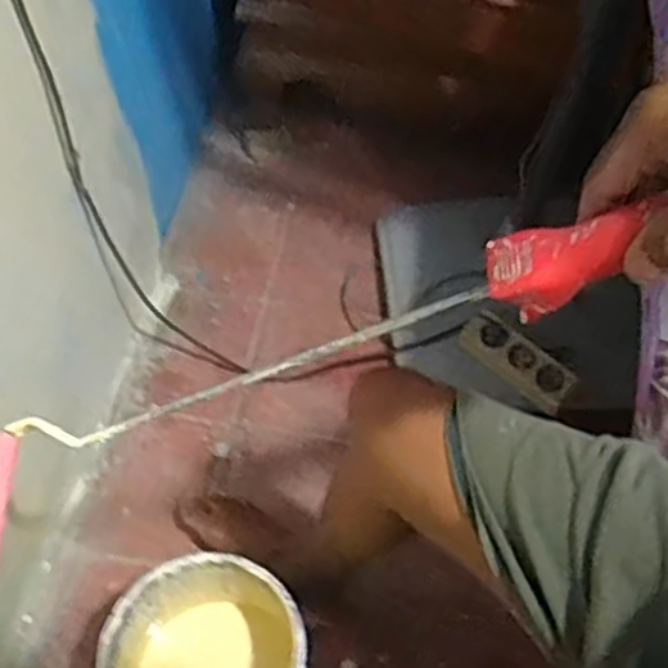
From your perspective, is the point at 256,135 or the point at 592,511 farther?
the point at 256,135

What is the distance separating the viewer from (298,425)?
3.804 feet

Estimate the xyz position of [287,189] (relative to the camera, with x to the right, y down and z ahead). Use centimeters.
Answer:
(-7.6, -23.8, 143.0)

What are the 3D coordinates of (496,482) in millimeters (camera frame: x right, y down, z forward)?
(103, 94, 539)

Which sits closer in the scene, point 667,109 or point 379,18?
point 667,109

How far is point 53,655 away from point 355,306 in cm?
59.6

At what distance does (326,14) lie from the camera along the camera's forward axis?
1293mm

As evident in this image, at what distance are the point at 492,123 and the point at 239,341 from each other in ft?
1.748

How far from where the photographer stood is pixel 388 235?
4.193 feet

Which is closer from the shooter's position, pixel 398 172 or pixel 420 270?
pixel 420 270

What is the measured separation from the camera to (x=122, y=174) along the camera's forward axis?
1.149 metres

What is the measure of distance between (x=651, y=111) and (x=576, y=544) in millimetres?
273

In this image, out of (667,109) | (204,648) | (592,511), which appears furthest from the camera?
(204,648)

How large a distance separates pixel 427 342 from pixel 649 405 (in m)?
0.563

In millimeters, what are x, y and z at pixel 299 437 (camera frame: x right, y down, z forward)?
(-45, 137, 1147)

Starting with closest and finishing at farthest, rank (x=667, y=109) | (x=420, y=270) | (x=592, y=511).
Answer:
(x=667, y=109), (x=592, y=511), (x=420, y=270)

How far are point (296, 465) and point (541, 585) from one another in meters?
0.643

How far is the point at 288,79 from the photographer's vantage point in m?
1.388

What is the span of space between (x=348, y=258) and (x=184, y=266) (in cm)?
24.8

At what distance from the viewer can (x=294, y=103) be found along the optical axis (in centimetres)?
142.2

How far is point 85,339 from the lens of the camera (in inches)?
40.87

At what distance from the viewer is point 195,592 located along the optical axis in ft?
3.154

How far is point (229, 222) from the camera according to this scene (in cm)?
136.1
